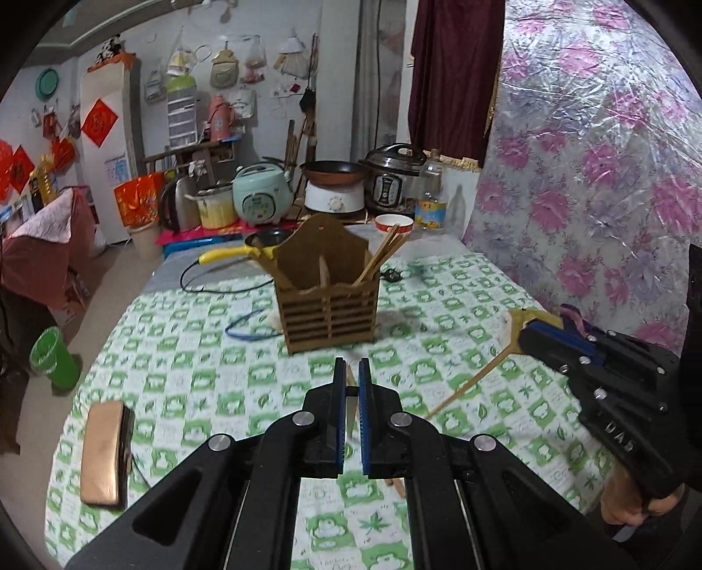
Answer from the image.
**Which has the lower depth value, the spot at pixel x=421, y=351 or the spot at pixel x=424, y=401? Format: JSON**
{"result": "spot at pixel x=424, y=401"}

**How distant is the spot at pixel x=235, y=89 from the spot at pixel x=199, y=127 (inches)? Format: JSON**
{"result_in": 18.1}

**Say how far the spot at pixel x=356, y=518 is from the spot at pixel x=421, y=351. Report lengths in inches. Format: JSON**
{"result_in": 10.7}

**Tell me the distance between the camera and the spot at pixel x=199, y=127. Report lengths in inches. Format: JSON**
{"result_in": 60.6}

**What is the true 3D distance from the spot at pixel x=324, y=282 to the spot at pixel x=424, y=401 (inches)? Format: JSON**
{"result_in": 8.3}

**Estimate the distance from the camera to the spot at pixel x=324, y=282. Report lengths in inches. Format: JSON**
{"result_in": 14.3}

**Can you tell if the spot at pixel x=356, y=518 is more than 4 inches away from the camera? Format: JSON**
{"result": true}

**Depth of the spot at pixel x=157, y=349 from the viewer (inches)? Format: JSON**
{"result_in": 15.4}

